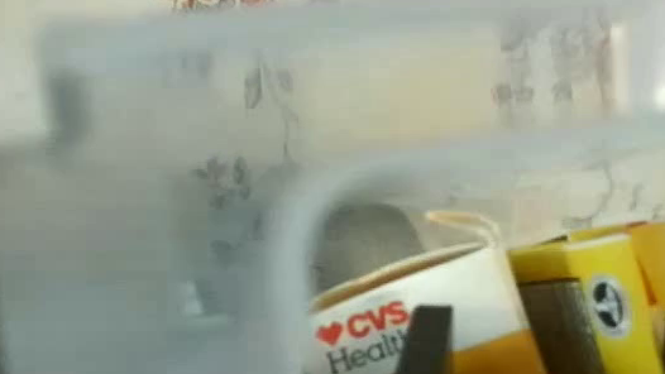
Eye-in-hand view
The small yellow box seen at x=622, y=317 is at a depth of 17 cm.
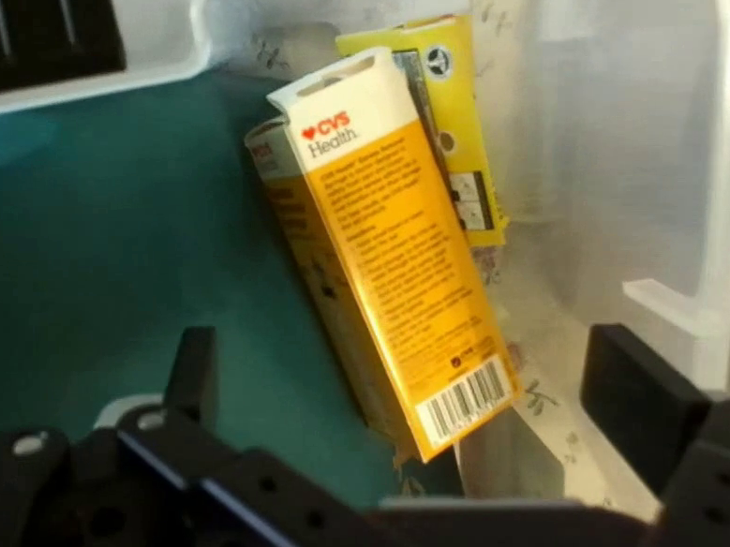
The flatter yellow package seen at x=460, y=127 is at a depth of 24 cm.
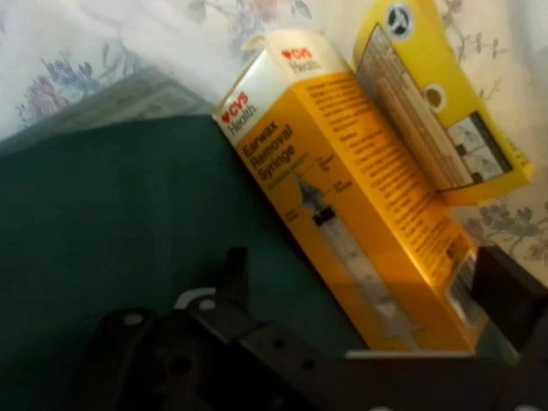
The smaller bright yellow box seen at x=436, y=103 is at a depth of 14 cm.
